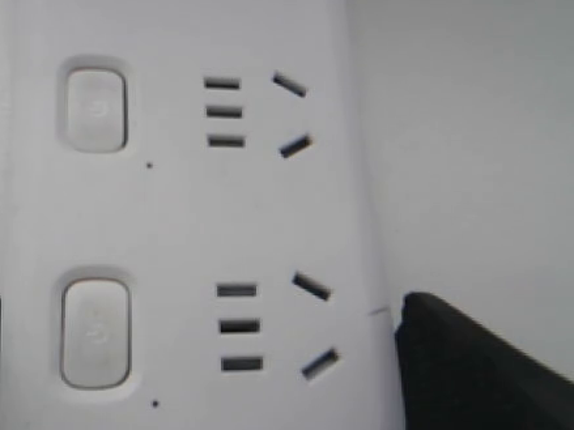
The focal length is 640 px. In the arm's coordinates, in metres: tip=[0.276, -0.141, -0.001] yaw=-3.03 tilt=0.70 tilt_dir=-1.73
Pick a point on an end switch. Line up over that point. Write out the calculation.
End switch: pixel (96, 331)
Spot straight below the gripper: (206, 365)
Gap right in the picture ~ -0.022 m
Gap up in the picture ~ 0.004 m
Picture right, in the arm's axes = (cos(yaw), sin(yaw)) = (cos(-3.03), sin(-3.03)) = (-0.994, -0.111)
Picture up, in the arm's axes = (-sin(yaw), cos(yaw)) = (0.111, -0.994)
Move = gap right * picture right + gap up * picture up = -0.022 * (-0.994, -0.111) + 0.004 * (0.111, -0.994) = (0.022, -0.002) m
Target = tip + move = (0.276, -0.141) + (0.022, -0.002) = (0.298, -0.143) m
Distance to move = sqrt(0.022**2 + (-0.002)**2) = 0.022 m
Lined up to begin with (within 0.02 m)? 0.022 >= 0.02, so no
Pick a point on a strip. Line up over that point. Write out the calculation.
Strip: pixel (200, 211)
Spot straight below the gripper: (206, 365)
Gap right in the picture ~ -0.004 m
Gap up in the picture ~ 0.027 m
Picture right, in the arm's axes = (cos(yaw), sin(yaw)) = (cos(-3.03), sin(-3.03)) = (-0.994, -0.111)
Picture up, in the arm's axes = (-sin(yaw), cos(yaw)) = (0.111, -0.994)
Move = gap right * picture right + gap up * picture up = -0.004 * (-0.994, -0.111) + 0.027 * (0.111, -0.994) = (0.007, -0.026) m
Target = tip + move = (0.276, -0.141) + (0.007, -0.026) = (0.283, -0.167) m
Distance to move = sqrt(0.007**2 + (-0.026)**2) = 0.027 m
Lined up to begin with (within 0.02 m)? 0.027 >= 0.02, so no
